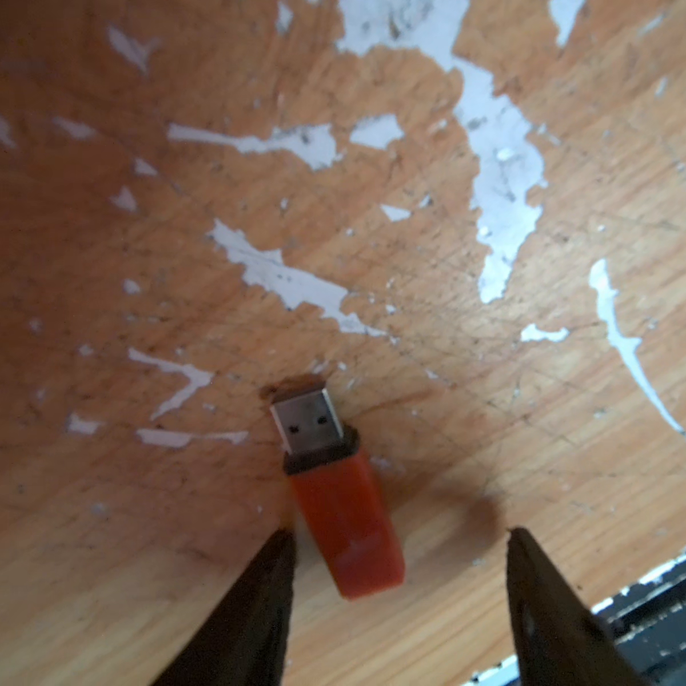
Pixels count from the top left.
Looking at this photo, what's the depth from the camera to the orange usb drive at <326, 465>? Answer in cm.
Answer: 8.4 centimetres
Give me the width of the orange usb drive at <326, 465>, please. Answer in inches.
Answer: 0.7 inches
